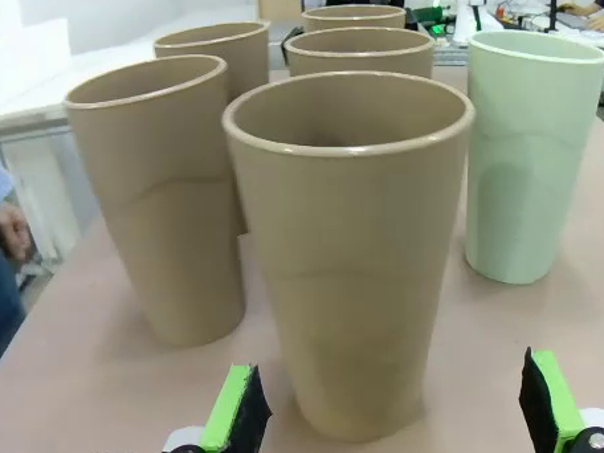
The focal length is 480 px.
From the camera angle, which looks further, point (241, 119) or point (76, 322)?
point (76, 322)

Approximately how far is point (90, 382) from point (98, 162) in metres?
0.143

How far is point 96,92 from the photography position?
9.85 inches

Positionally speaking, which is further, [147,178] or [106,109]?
[147,178]

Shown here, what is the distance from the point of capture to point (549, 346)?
0.257 m

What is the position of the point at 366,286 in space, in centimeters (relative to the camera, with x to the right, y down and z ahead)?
(2.1, 2.0, 15.8)

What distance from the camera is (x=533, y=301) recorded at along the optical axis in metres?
0.292

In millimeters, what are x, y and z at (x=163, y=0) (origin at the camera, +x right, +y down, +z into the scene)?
(-882, -1392, 2683)

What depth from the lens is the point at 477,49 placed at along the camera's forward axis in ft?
0.804

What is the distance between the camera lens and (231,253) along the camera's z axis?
11.01 inches

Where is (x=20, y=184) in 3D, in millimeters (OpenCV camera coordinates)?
(-1255, -182, 1882)

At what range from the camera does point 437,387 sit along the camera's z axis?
245mm

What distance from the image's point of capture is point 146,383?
0.270 metres

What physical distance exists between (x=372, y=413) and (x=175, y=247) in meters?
0.131

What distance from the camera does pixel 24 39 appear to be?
103.2 centimetres

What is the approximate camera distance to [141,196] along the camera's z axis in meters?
0.227

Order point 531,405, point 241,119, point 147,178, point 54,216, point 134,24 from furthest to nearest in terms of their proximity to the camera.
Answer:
point 134,24, point 54,216, point 147,178, point 241,119, point 531,405

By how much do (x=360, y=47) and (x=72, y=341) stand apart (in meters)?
0.283

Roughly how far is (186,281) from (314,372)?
0.338ft

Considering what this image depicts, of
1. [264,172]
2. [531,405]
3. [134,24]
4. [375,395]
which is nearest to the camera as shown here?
[531,405]

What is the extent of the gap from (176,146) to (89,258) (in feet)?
0.730

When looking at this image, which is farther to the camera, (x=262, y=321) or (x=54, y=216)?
(x=54, y=216)

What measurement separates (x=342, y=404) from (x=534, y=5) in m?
2.718
